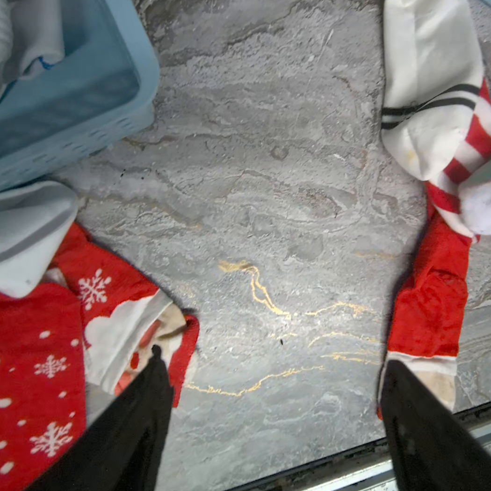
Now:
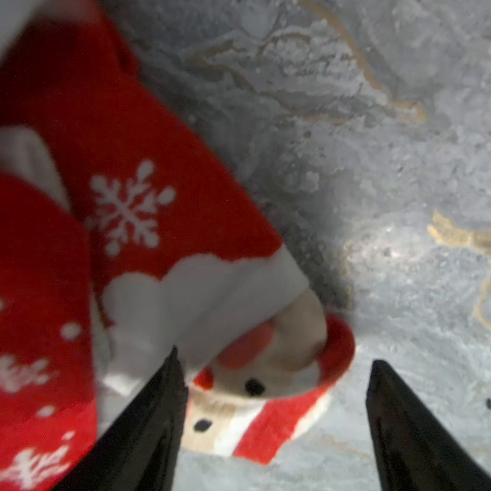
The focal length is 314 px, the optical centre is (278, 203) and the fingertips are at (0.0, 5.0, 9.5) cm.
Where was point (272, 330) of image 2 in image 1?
[157, 325]
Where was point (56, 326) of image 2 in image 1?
[69, 340]
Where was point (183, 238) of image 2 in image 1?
[116, 296]
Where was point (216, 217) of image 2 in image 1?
[128, 284]
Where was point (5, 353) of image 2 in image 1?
[51, 354]
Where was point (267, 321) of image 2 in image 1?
[154, 322]
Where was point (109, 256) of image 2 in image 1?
[87, 310]
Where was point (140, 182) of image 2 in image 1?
[96, 277]
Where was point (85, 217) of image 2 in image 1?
[77, 295]
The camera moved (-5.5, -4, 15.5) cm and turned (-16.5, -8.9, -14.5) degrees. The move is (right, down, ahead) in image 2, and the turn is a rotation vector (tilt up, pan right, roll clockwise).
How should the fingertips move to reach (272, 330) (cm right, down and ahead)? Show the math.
In image 1: (157, 325)
Lens distortion: small
Corrected for the turn = (157, 325) rotated by (16.5, 8.9, 14.5) degrees = (202, 202)
Disparity in y = 202 − 330 = -128 px
Pixels from centre = 202 − 203 = -1 px
Depth = (focal length × move down − pixels from centre × move ahead) ÷ disparity = (314 × (-4) − (-1) × 15.5) ÷ (-128) = (-1256 − (-15.5)) ÷ (-128) = -1240.5 ÷ (-128) = 9.7 cm
Right of the camera ≈ -0.2 cm
Down from the camera ≈ 3.7 cm
From the fingertips = (right, down, depth) − fingertips = (-0.2, 3.7, 9.7) − (0.0, 5.0, 9.5) = (-0.2, -1.3, 0.2) cm
Would the fingertips close on that exact spot? maybe
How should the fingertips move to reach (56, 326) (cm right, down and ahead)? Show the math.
In image 1: (69, 340)
Lens distortion: small
Corrected for the turn = (69, 340) rotated by (16.5, 8.9, 14.5) degrees = (129, 194)
Disparity in y = 194 − 326 = -132 px
Pixels from centre = 194 − 203 = -9 px
Depth = (focal length × move down − pixels from centre × move ahead) ÷ disparity = (314 × (-4) − (-9) × 15.5) ÷ (-132) = (-1256 − (-139.5)) ÷ (-132) = -1116.5 ÷ (-132) = 8.5 cm
Right of the camera ≈ -6.0 cm
Down from the camera ≈ 3.1 cm
From the fingertips = (right, down, depth) − fingertips = (-6.0, 3.1, 8.5) − (0.0, 5.0, 9.5) = (-6.0, -1.9, -1.0) cm
Would the fingertips close on that exact spot? no
